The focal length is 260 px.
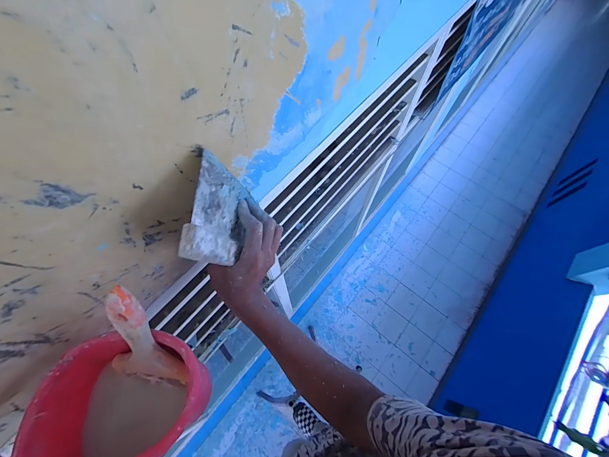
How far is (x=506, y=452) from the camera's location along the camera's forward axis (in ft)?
0.702

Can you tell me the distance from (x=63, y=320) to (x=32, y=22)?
0.856ft

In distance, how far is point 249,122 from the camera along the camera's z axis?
0.308m

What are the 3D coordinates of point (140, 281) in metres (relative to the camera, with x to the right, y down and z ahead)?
(-0.201, 0.065, 0.322)

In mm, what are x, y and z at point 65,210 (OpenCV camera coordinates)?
(-185, -14, 203)

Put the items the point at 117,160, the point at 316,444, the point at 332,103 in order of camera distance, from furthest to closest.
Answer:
the point at 316,444 > the point at 332,103 > the point at 117,160

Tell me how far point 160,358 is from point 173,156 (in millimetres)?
211

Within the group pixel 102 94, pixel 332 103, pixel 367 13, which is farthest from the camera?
pixel 332 103

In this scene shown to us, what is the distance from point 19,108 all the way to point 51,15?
5.4 centimetres

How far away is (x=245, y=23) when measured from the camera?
230 millimetres

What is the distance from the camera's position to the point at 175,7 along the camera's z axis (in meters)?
0.180

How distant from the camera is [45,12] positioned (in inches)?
5.37

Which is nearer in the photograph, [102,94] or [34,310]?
[102,94]

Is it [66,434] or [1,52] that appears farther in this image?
[66,434]

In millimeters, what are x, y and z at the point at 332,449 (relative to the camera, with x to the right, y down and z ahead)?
(47, 376, 449)

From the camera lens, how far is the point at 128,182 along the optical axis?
233mm

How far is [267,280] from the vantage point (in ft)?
2.802

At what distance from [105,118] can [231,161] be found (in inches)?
5.78

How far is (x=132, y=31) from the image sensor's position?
169 mm

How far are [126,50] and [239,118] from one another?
0.128 m

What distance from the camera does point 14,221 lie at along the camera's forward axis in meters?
0.181

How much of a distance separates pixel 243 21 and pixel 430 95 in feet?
3.687

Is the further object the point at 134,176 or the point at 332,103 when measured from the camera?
the point at 332,103
